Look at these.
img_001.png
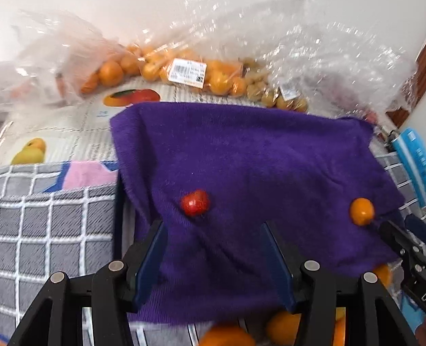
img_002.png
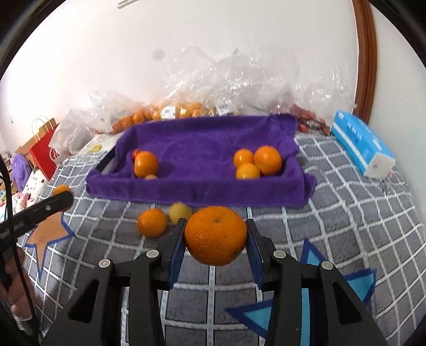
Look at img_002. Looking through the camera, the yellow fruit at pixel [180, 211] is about seventeen centimetres away.
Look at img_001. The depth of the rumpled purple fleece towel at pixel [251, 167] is twenty-three centimetres.
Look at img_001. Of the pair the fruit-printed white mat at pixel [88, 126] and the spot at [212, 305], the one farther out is the fruit-printed white mat at pixel [88, 126].
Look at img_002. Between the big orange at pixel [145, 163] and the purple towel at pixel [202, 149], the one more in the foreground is the big orange.
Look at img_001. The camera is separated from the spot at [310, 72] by twenty-seven centimetres.
